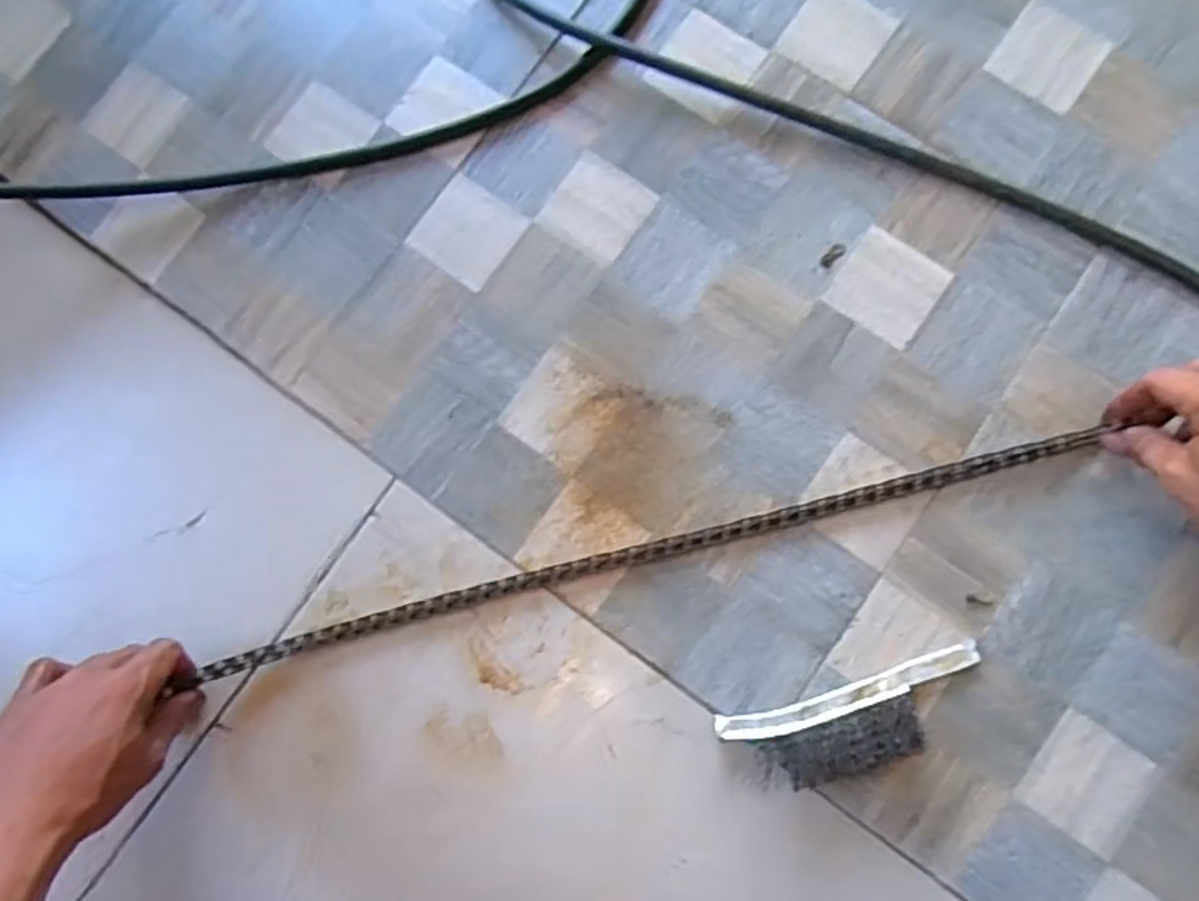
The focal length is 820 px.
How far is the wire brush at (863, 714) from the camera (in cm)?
49.8
